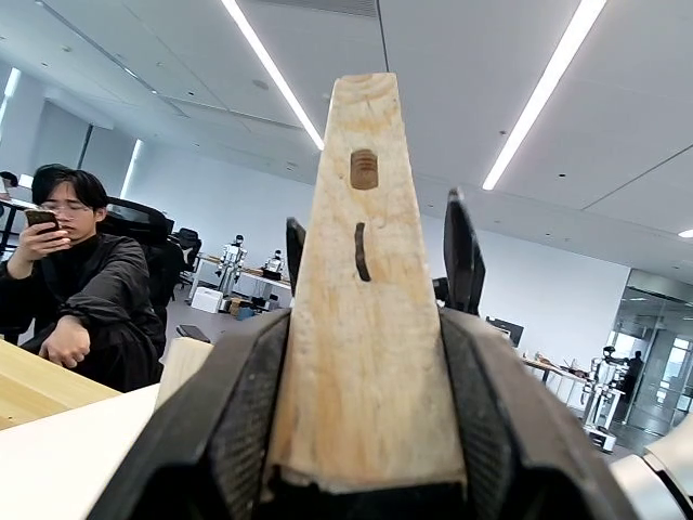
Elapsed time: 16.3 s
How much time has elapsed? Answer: The elapsed time is 16.3 s.
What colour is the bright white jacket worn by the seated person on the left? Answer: The seated person's jacket is black, not white.
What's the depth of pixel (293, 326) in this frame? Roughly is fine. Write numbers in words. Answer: nine centimetres
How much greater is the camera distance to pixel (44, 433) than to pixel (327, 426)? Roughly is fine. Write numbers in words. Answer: thirty-five centimetres
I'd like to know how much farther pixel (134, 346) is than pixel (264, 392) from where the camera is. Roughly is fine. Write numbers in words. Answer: eighty-nine centimetres
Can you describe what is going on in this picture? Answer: A gripper holds a tapered piece of light wood up close in a bright office, with a seated person looking at a phone on the left and robotic equipment in the background.
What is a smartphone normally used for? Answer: A smartphone is normally used for calling, messaging, taking photos and going online.
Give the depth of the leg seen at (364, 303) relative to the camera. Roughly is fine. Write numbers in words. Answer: nine centimetres
